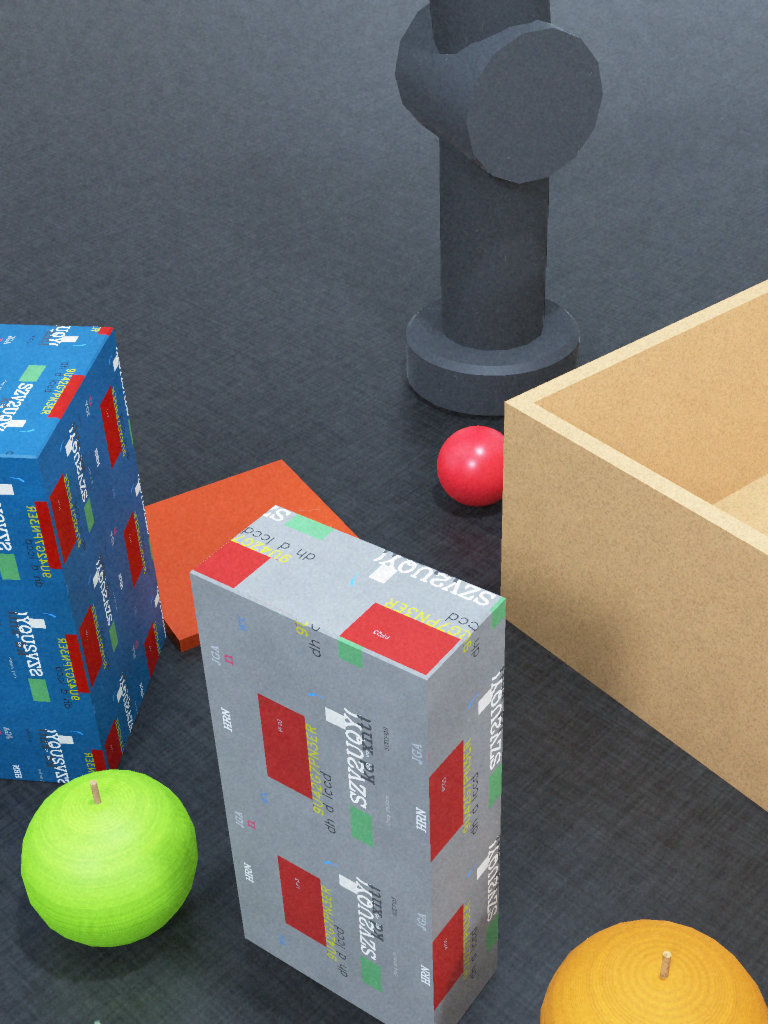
In camera coordinates, the box at (358, 761) has a depth of 15.8 inches.
How much farther the ball at (472, 466) is than point (84, 674) from the camera: 6.4 inches.
Comparing how far point (348, 737) and point (41, 699) are from the camera, the farther is point (41, 699).
Along the camera's viewing axis, point (183, 168) is 44.4 inches out.
Of point (222, 1011) and point (482, 125), the one in front from the camera's view is point (222, 1011).
Measured from the camera, point (386, 772) is 15.6 inches away.
The distance separating the ball at (472, 466) and the box at (358, 761) is roughly 12.4 inches.
